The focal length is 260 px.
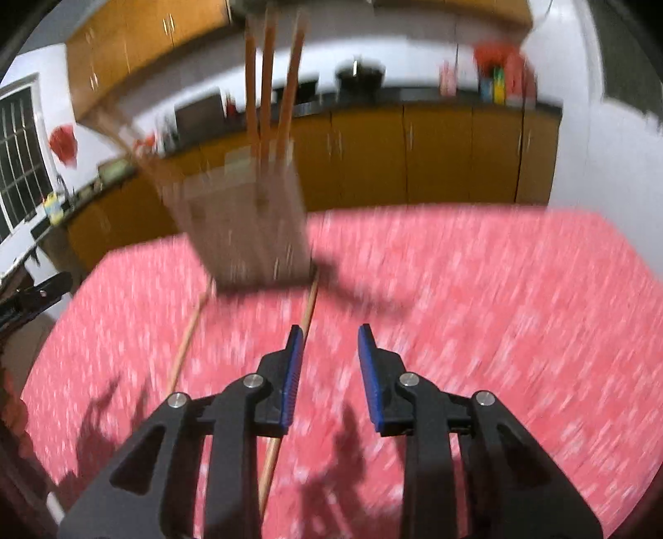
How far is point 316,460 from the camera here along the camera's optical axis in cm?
14.6

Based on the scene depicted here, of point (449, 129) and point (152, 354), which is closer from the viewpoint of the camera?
point (152, 354)

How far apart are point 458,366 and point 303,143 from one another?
4.227 feet

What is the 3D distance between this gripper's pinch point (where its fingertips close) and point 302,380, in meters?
0.10

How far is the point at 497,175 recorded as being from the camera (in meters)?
1.25

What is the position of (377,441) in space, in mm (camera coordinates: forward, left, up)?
(152, -34, -123)

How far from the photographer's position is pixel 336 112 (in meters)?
1.10

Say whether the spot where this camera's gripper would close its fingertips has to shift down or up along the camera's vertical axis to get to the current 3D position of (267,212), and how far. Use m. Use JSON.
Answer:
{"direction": "up", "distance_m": 0.089}

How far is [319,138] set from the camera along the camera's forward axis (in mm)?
1191

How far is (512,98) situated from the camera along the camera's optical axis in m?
1.07

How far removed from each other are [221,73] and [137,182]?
0.99 meters

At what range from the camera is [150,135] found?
1.55 m

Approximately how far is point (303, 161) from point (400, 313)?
4.006 ft

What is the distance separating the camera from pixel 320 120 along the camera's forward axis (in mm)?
1131

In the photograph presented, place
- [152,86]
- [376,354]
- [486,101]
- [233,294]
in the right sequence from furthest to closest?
[152,86], [486,101], [233,294], [376,354]

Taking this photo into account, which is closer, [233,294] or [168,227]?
[233,294]

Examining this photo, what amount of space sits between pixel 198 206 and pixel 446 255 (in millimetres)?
287

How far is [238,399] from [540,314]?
0.28 meters

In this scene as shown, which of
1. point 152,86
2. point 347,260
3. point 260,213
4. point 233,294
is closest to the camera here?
point 260,213

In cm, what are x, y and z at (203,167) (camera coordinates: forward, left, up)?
(126.0, 73.6, 59.9)

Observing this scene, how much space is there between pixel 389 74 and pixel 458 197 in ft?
3.25

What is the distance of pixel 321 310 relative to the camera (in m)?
0.26

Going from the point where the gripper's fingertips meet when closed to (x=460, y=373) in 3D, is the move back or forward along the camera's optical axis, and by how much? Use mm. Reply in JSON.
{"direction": "forward", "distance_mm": 50}

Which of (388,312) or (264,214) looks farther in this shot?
(388,312)

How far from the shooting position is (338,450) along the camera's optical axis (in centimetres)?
15.1

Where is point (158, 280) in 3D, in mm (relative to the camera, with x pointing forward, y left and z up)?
(355, 288, -17)

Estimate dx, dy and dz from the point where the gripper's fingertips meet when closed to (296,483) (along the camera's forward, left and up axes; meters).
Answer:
(0.003, 0.026, -0.115)
